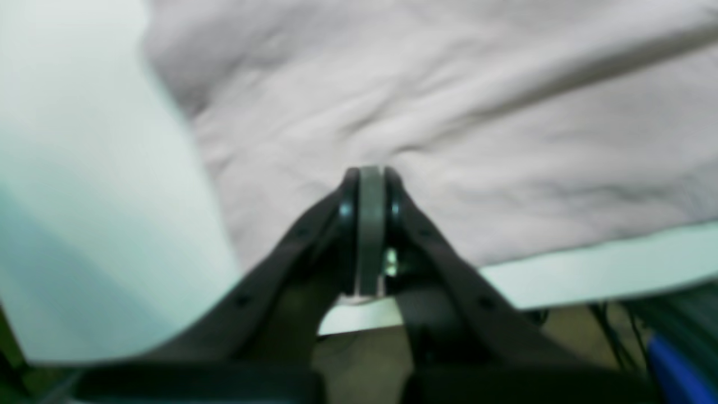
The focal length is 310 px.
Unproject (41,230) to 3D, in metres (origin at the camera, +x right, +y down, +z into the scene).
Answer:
(-0.232, 0.018, 0.214)

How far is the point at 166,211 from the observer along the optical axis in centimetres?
20.1

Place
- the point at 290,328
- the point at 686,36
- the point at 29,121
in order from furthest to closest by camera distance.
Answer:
1. the point at 29,121
2. the point at 686,36
3. the point at 290,328

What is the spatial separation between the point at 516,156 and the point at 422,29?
0.08 m

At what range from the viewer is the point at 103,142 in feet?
0.63

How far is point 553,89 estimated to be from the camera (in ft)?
0.49

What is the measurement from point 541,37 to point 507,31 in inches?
0.63

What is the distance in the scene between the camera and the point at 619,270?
163 mm

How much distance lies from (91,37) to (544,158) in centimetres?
26.6

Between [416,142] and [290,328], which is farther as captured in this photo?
[416,142]

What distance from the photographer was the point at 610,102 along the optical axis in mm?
145

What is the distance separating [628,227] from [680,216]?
2.4cm

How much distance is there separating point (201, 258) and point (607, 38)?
25.9cm

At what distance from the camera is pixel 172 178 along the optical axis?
0.20 meters

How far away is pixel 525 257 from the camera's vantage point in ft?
0.56

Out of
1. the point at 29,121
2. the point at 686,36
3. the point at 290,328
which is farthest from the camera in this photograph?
the point at 29,121

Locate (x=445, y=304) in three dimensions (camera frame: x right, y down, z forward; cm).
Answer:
(1.8, 2.2, 6.9)

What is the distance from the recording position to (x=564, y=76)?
0.15 metres

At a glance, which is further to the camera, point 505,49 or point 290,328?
point 505,49

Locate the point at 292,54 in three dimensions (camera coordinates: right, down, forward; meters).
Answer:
(-0.039, -0.081, 0.164)

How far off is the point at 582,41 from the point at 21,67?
0.32m

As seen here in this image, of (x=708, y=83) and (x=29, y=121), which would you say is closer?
(x=708, y=83)

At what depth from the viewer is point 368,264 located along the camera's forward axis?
0.324ft
